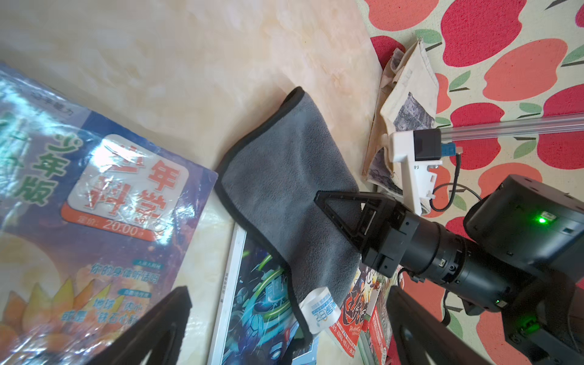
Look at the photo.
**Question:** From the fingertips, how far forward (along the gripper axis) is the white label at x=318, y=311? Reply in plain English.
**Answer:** Ignoring sideways offset, the white label at x=318, y=311 is ahead of the fingertips along the gripper's axis by 8.1 cm.

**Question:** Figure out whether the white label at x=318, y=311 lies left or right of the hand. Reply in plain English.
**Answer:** In the photo, the white label at x=318, y=311 is found to the right of the gripper.

